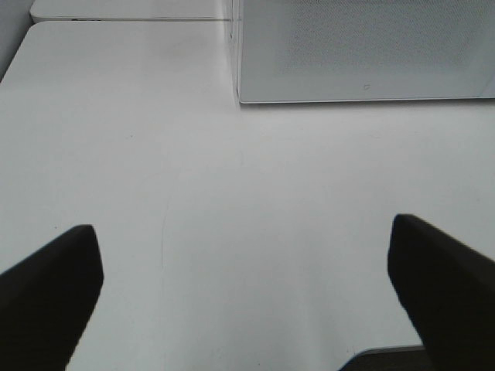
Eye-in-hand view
Question: Which way to the microwave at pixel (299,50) from the tool tip, left or right?
Answer: right

Question: State the up/down offset of the microwave from the gripper's pointing line in the gripper's frame. Use centimetres. Leave out the unit. Positive means down.
Answer: -4.1

Question: How far does the hand have to reach forward to get level with the microwave? Use centimetres. Leave out the unit.
Answer: 39.5

